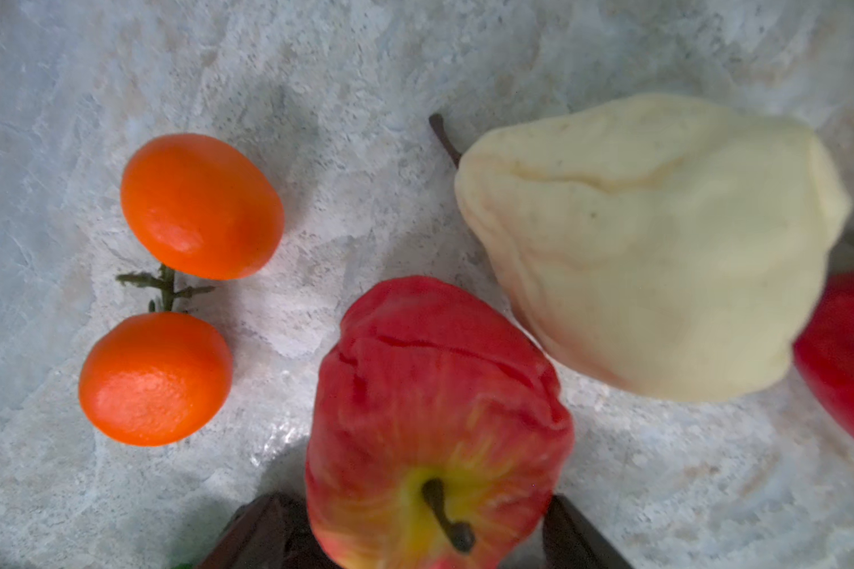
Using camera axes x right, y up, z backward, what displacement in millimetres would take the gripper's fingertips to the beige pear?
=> (45, 64, 24)
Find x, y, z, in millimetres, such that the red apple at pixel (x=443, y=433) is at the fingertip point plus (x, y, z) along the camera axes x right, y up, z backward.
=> (6, 23, 16)
